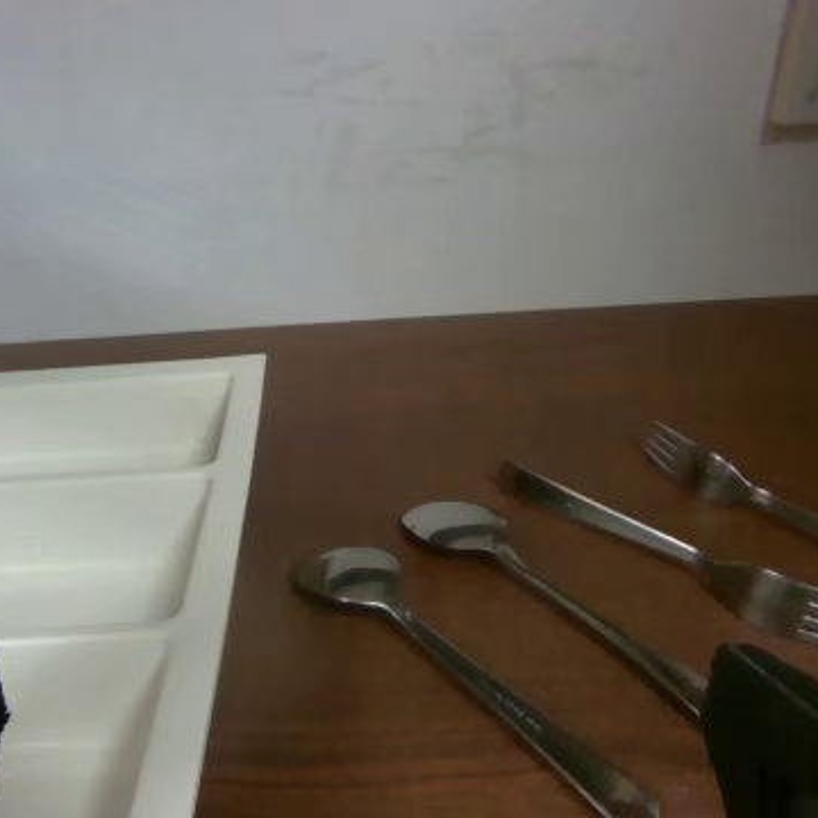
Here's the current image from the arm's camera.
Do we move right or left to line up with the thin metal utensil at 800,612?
Right
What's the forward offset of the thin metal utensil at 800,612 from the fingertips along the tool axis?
17.9 cm
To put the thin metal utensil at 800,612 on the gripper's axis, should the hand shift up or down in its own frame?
Down
